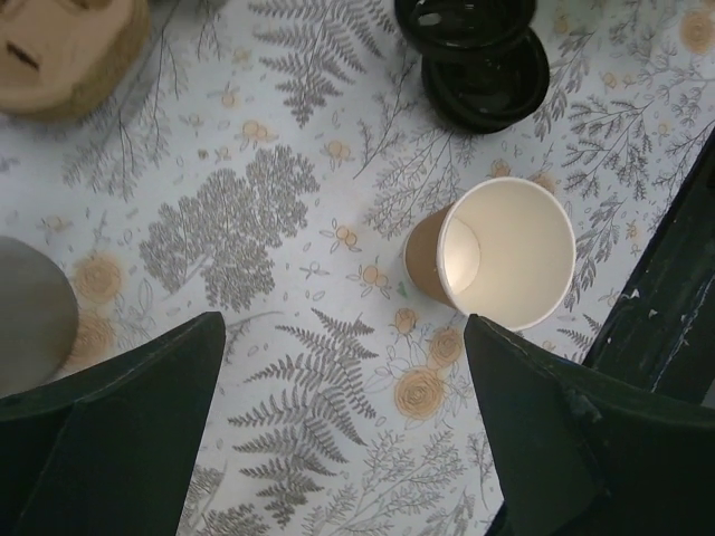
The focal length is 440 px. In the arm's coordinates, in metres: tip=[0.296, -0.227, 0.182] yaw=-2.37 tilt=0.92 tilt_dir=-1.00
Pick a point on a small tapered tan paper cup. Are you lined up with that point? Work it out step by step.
Small tapered tan paper cup: pixel (503, 255)
Where the gripper would land if it went straight down: (288, 300)
Offset right in the image ≈ 0.149 m
Offset up in the image ≈ 0.032 m
Image right, in the arm's axes = (cos(yaw), sin(yaw)) = (cos(-2.37), sin(-2.37)) = (-0.717, -0.697)
Image up, in the arm's axes = (-sin(yaw), cos(yaw)) = (0.697, -0.717)
Move = offset right * image right + offset up * image up = 0.149 * (-0.717, -0.697) + 0.032 * (0.697, -0.717) = (-0.085, -0.127) m
Goal = tip + move = (0.296, -0.227) + (-0.085, -0.127) = (0.211, -0.354) m
Length of the move = sqrt((-0.085)^2 + (-0.127)^2) = 0.153 m
Lined up (within 0.02 m)? 0.153 >= 0.02, so no
